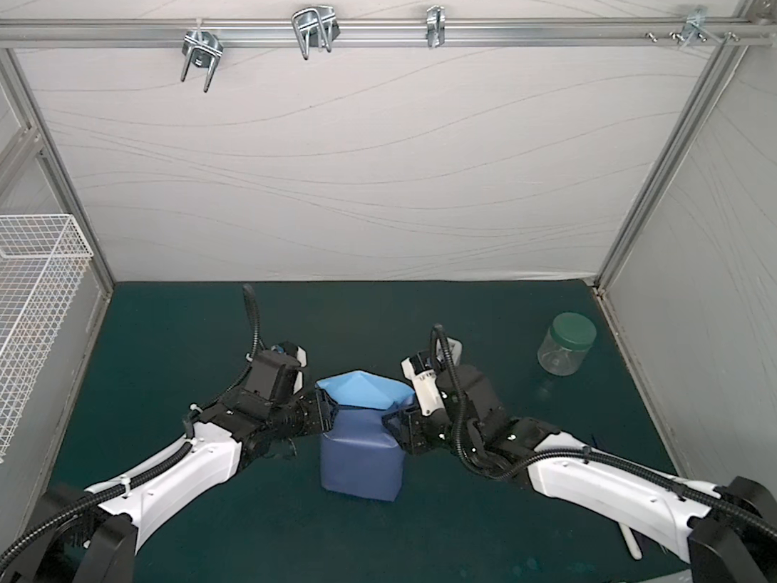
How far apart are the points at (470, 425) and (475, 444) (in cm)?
2.4
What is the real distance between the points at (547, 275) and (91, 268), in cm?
108.4
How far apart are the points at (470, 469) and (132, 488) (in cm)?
39.8
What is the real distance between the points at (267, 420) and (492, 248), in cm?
75.8
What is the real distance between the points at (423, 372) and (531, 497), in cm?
22.7
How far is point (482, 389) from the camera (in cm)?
66.0
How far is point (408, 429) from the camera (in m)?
0.757
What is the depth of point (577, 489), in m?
0.558
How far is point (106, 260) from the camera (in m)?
1.219
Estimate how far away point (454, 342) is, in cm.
108.0
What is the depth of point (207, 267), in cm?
123.5
